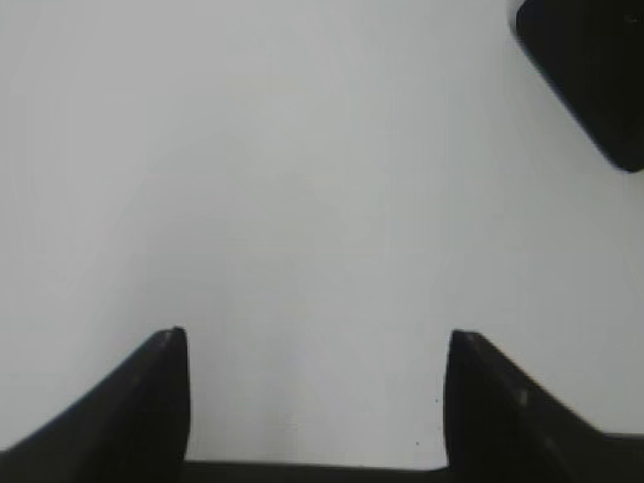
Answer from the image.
1. Is the spot at pixel (50, 313) more distant from the camera than 150 mm?
a. No
b. Yes
b
2. Report the point-to-point distance between the spot at pixel (355, 293) and the bag at (622, 47).
a. 132 mm
b. 666 mm
c. 388 mm
d. 226 mm
d
3. Estimate the camera's range to the bag at (622, 47).
a. 69 mm
b. 122 mm
c. 384 mm
d. 216 mm
c
4. What distance is there between the spot at pixel (618, 301) and the spot at pixel (582, 360)?
a. 48 mm
b. 33 mm
a
5. Could you estimate how far the spot at pixel (542, 360) is from the camera?
a. 213 mm
b. 363 mm
c. 618 mm
b
6. Find the distance between the spot at pixel (638, 433) and the camera.
a. 507 mm
b. 350 mm
b
7. Estimate how far from the lens the spot at pixel (618, 301) is.
a. 41 mm
b. 87 mm
c. 382 mm
d. 182 mm
c
